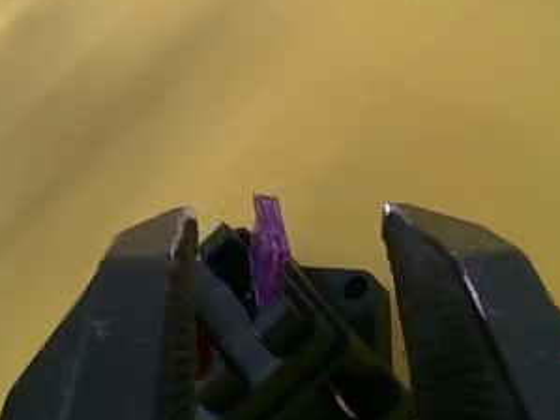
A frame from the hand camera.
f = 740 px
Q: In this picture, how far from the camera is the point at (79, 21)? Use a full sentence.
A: The point at (79, 21) sits 0.296 m from the camera.
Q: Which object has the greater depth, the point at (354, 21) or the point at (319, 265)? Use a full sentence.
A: When the point at (354, 21) and the point at (319, 265) are compared by camera distance, the farther is the point at (354, 21).
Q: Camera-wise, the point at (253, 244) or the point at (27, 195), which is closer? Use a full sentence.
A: Measured from the camera, the closer of the point at (253, 244) and the point at (27, 195) is the point at (253, 244).
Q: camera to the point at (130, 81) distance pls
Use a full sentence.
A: From the viewpoint of this photo, the point at (130, 81) is 0.247 m away.
